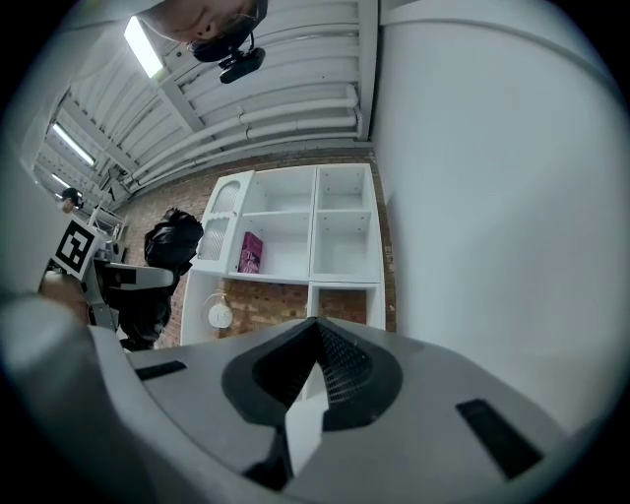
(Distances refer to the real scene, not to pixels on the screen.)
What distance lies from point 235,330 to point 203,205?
1.259m

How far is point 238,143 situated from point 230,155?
0.916 ft

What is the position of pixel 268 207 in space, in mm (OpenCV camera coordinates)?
(-352, -298, 1048)

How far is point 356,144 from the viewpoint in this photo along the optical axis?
4.222 feet

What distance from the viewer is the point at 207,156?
1.362m

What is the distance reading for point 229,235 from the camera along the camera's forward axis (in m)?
0.708

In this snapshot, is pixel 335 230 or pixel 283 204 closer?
pixel 335 230

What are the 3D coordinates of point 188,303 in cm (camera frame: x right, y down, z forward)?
(-72.8, 32.2, 66.4)

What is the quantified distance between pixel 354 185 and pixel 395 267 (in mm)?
578

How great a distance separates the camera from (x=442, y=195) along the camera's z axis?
1.324 ft

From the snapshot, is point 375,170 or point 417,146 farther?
point 375,170

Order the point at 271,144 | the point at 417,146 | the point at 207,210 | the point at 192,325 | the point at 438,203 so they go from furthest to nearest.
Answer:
the point at 271,144, the point at 207,210, the point at 192,325, the point at 417,146, the point at 438,203

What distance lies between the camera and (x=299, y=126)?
3.497ft

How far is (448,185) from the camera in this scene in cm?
36.6

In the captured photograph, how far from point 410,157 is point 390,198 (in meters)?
0.358

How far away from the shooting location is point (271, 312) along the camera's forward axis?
893 mm

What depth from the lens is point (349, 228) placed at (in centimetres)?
81.9
